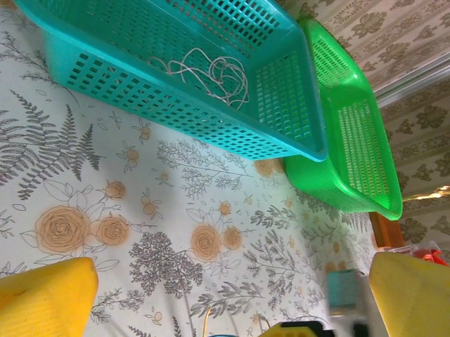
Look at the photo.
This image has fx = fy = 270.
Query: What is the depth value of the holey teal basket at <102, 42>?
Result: 0.188 m.
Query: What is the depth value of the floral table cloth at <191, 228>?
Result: 0.310 m.
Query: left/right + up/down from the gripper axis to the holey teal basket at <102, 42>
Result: 0.089 m to the left and 0.069 m up in the gripper frame.
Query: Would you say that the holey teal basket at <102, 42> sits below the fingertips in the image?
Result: No.
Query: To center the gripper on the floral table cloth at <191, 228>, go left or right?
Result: The answer is left.
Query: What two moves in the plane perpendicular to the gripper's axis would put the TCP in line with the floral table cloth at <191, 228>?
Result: The sideways and vertical offset from the gripper's axis to the floral table cloth at <191, 228> is 0.043 m to the left and 0.124 m down.
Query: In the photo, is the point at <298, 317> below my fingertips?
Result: Yes.
